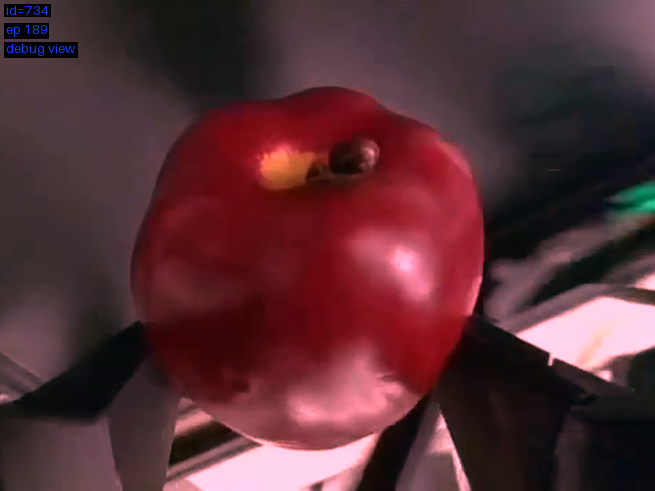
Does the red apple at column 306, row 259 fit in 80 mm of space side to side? Yes
